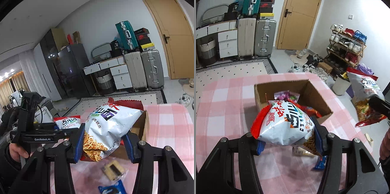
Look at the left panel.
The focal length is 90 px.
Input: What's the range from the camera to pixel column 132, row 65 in m?
Output: Maybe 1.5 m.
Input: Please tell me the depth of pixel column 79, row 103 as seen from the camera. [m]
Output: Looks like 2.2 m.
Input: Along the viewing direction, how far away is the matching bag at column 108, row 127 in m?
Output: I'd estimate 0.1 m.
Input: how far away is pixel column 93, row 137 from the camera in this shot
[m]
Output: Its depth is about 0.1 m.
Input: What's the distance from my viewpoint to pixel column 80, row 64 in m?
Output: Somewhere near 2.0 m.
Input: Please identify which of pixel column 68, row 99 and pixel column 82, row 67 is nearest the camera.
Output: pixel column 82, row 67
